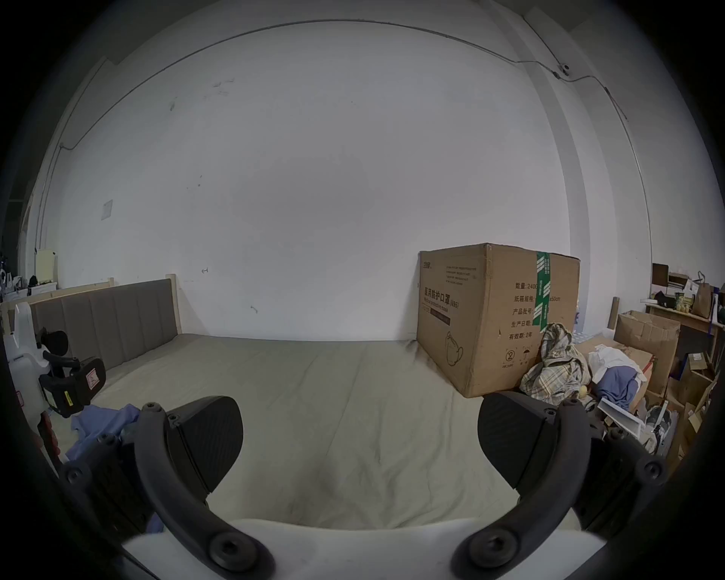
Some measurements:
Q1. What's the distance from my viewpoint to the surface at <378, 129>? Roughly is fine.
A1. About 41 inches

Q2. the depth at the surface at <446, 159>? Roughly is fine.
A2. About 42 inches

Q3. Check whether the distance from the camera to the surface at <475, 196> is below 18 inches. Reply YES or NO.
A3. NO

